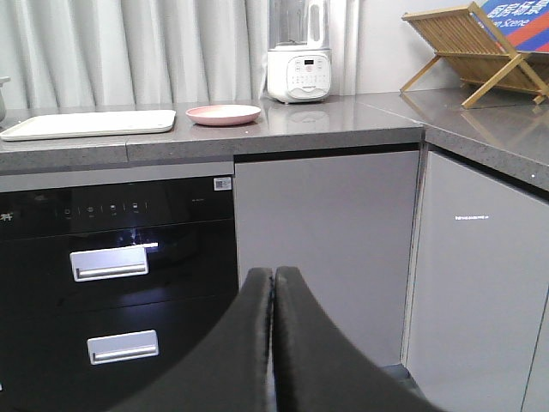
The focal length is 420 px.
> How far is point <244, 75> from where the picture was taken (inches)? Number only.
60.0
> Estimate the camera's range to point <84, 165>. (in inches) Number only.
35.7
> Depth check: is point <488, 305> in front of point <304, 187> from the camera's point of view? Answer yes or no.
Yes
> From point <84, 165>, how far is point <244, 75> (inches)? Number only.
30.4
